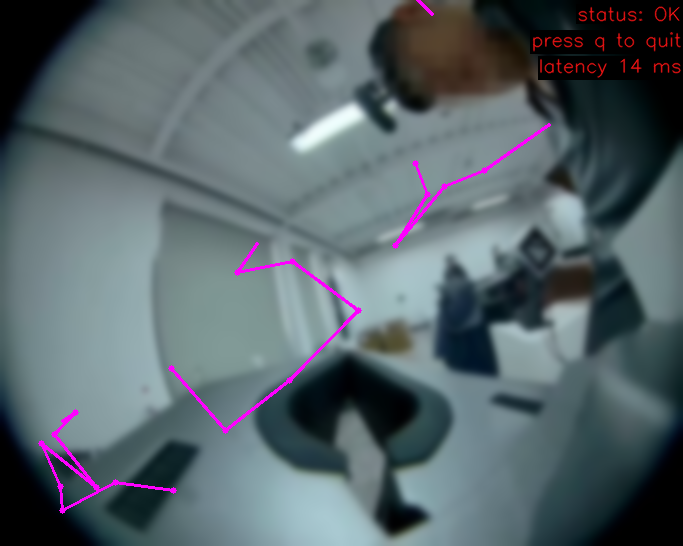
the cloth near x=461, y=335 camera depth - 0.20 m
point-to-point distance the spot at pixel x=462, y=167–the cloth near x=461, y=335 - 3.37 m
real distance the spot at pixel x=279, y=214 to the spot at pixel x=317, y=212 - 0.72 m
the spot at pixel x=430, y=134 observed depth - 1.52 m
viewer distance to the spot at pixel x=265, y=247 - 2.24 m
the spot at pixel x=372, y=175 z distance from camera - 1.93 m
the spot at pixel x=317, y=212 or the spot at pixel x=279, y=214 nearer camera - the spot at pixel x=279, y=214
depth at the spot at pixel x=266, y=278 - 2.10 m
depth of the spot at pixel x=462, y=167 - 2.17 m
